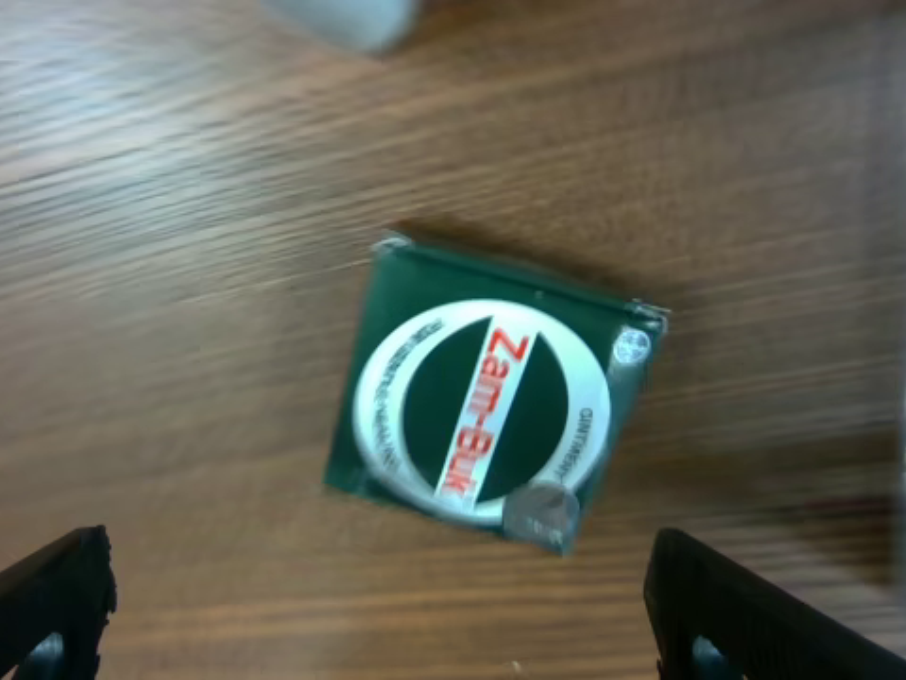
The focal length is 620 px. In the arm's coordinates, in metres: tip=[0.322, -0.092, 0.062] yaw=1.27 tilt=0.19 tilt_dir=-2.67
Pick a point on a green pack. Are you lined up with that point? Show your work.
Green pack: pixel (501, 361)
Spot straight below the gripper: (406, 424)
Offset right in the picture ≈ 0.020 m
Offset up in the picture ≈ 0.017 m
Picture right, in the arm's axes = (cos(yaw), sin(yaw)) = (cos(1.27), sin(1.27)) = (0.296, 0.955)
Picture up, in the arm's axes = (-sin(yaw), cos(yaw)) = (-0.955, 0.296)
Move = offset right · picture right + offset up · picture up = 0.020 · (0.296, 0.955) + 0.017 · (-0.955, 0.296) = (-0.010, 0.024) m
Target = tip + move = (0.322, -0.092) + (-0.010, 0.024) = (0.312, -0.068) m
Distance to move = √((-0.010)² + 0.024²) = 0.026 m
Lined up (within 0.02 m)? 0.026 ≥ 0.02, so no
